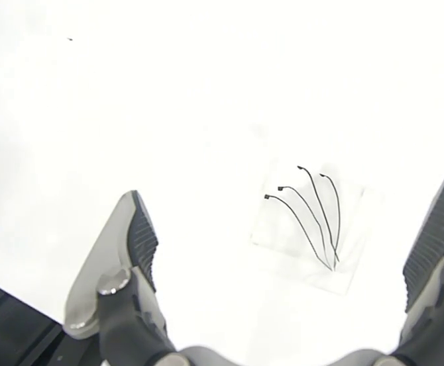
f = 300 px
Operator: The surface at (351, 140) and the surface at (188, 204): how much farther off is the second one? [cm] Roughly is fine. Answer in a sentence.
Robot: The depth of the surface at (188, 204) exceeds that of the surface at (351, 140) by 4 cm.
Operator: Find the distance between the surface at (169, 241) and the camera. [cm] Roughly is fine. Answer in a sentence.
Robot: The camera is separated from the surface at (169, 241) by 29 cm.
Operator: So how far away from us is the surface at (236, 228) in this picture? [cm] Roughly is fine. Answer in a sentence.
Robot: The z-distance from the camera to the surface at (236, 228) is 28 cm.
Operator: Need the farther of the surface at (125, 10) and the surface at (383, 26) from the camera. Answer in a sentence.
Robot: Between the surface at (125, 10) and the surface at (383, 26), the one lying at greater depth is the surface at (125, 10).
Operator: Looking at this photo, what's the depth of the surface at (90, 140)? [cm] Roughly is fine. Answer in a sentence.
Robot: The surface at (90, 140) appears at a camera distance of 29 cm.
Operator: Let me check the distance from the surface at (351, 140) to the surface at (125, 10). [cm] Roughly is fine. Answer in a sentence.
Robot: The real-world distance between the surface at (351, 140) and the surface at (125, 10) is approximately 22 cm.
